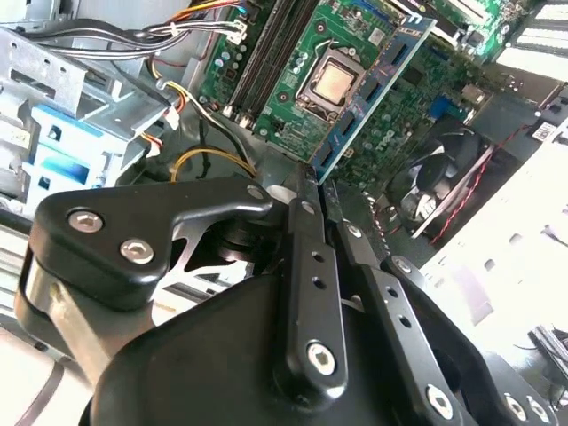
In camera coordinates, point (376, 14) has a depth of 0.327 m.
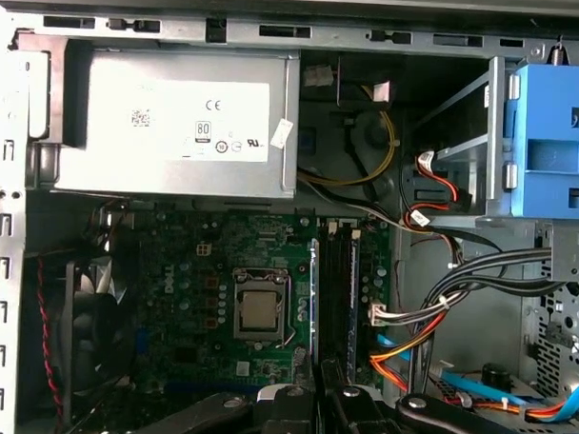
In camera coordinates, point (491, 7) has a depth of 0.191 m.
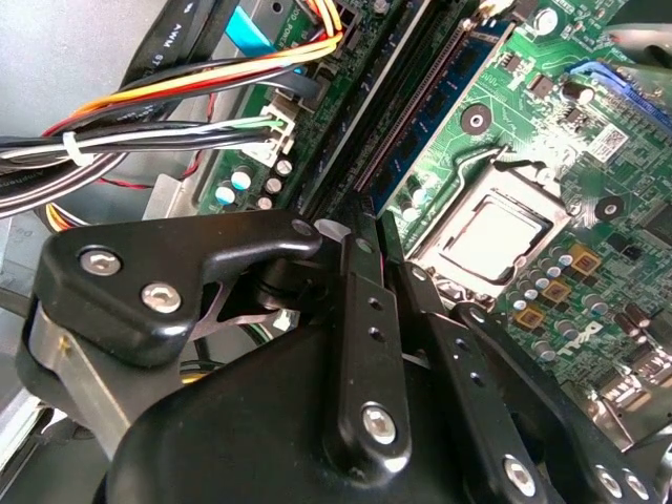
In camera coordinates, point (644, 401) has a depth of 0.223 m.
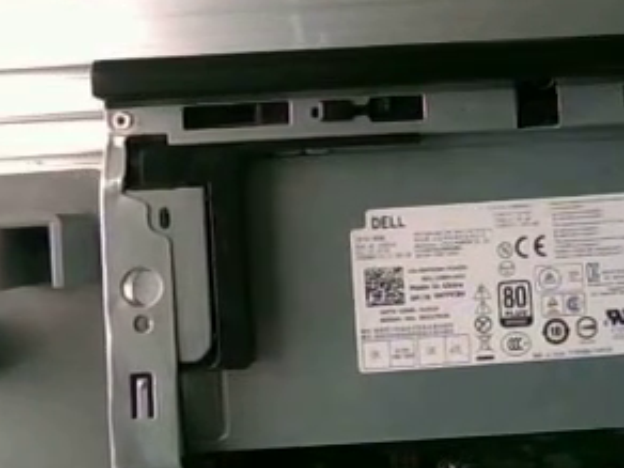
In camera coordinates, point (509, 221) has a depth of 0.220 m.
